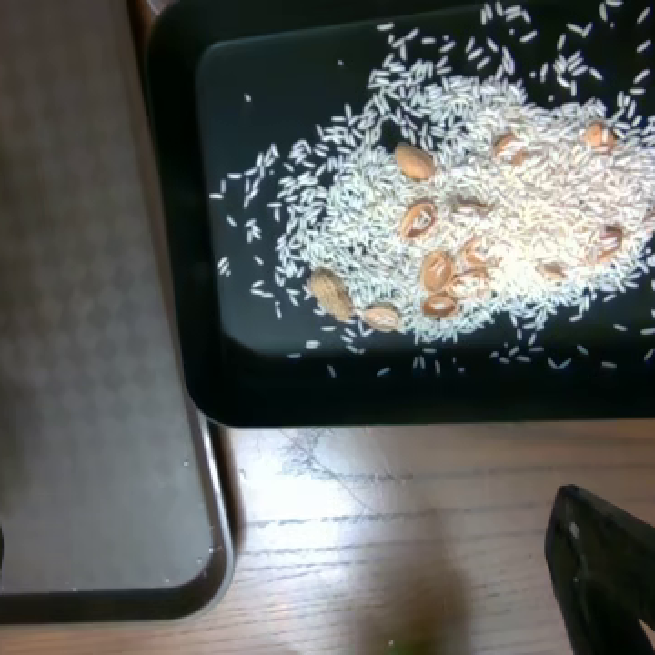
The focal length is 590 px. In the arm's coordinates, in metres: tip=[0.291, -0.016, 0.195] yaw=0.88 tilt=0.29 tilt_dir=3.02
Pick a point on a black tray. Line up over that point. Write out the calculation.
Black tray: pixel (293, 51)
Spot straight below the gripper: (329, 317)
Offset right in the image ≈ -0.019 m
Offset up in the image ≈ 0.125 m
Image right, in the arm's axes = (cos(yaw), sin(yaw)) = (cos(0.88), sin(0.88)) = (0.637, 0.771)
Image up, in the arm's axes = (-sin(yaw), cos(yaw)) = (-0.771, 0.637)
Move = offset right × image right + offset up × image up = -0.019 × (0.637, 0.771) + 0.125 × (-0.771, 0.637) = (-0.108, 0.065) m
Target = tip + move = (0.291, -0.016) + (-0.108, 0.065) = (0.183, 0.049) m
Distance to move = √((-0.108)² + 0.065²) = 0.126 m
Lined up before moving (within 0.02 m)? 0.126 ≥ 0.02, so no
